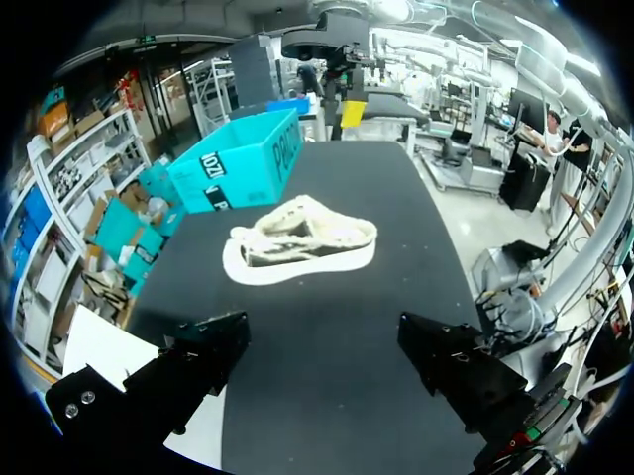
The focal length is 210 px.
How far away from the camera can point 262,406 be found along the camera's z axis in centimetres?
20.5

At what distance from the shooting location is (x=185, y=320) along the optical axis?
29.7cm

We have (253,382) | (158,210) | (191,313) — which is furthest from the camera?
(158,210)

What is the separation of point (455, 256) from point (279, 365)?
350mm

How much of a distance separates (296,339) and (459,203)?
1853 millimetres

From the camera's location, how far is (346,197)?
483mm

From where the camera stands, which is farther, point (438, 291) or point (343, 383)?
point (438, 291)

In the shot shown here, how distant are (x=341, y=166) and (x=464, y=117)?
3.71 metres

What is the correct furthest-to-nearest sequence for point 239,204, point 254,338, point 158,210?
1. point 158,210
2. point 239,204
3. point 254,338

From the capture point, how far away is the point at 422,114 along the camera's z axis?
44.52 inches

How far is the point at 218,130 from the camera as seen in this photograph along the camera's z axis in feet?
1.99

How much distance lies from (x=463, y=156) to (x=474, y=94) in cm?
77.5

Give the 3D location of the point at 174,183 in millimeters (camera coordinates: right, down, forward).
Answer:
(-392, -158, 436)

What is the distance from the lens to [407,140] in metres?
1.25

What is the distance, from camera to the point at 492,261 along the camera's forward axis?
0.79 metres

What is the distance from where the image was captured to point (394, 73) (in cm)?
346.3

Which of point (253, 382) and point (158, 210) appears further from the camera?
point (158, 210)

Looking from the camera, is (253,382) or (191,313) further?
(191,313)

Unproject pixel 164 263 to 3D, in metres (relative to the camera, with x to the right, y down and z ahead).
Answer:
(-0.376, 0.049, 0.393)

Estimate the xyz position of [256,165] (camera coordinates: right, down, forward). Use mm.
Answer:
(-143, -166, 411)

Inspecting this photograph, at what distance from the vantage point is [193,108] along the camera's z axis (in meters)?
2.45

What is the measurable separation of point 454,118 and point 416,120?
2.69m

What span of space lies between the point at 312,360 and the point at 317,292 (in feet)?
0.35
